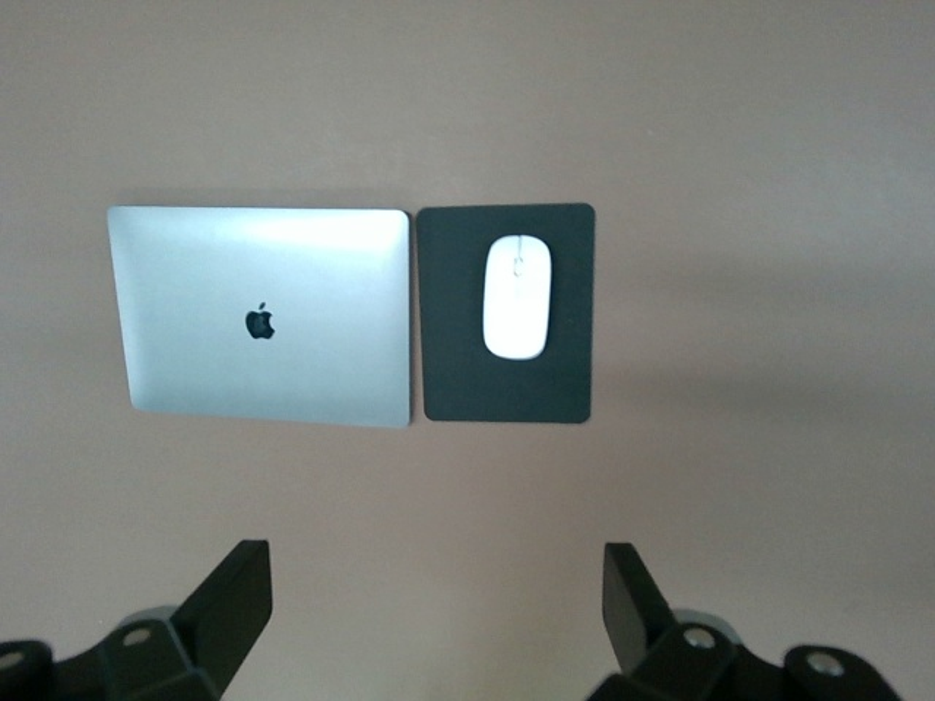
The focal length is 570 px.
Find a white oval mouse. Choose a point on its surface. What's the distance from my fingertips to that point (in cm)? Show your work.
Where the fingertips would meet: at (436, 570), depth ≈ 16.4 cm
White oval mouse: at (517, 281), depth ≈ 52.2 cm
Ahead = object depth − fingertip depth = 52.2 − 16.4 = 35.8 cm
Right of the fingertips ≈ 5.2 cm
Down from the fingertips ≈ -13.2 cm
Straight-line distance = √(ahead² + right² + down²) = √(35.8² + 5.2² + (-13.2)²) = 38.5 cm
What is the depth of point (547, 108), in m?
0.49
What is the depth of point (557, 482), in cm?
56.9
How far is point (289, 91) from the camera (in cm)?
51.3
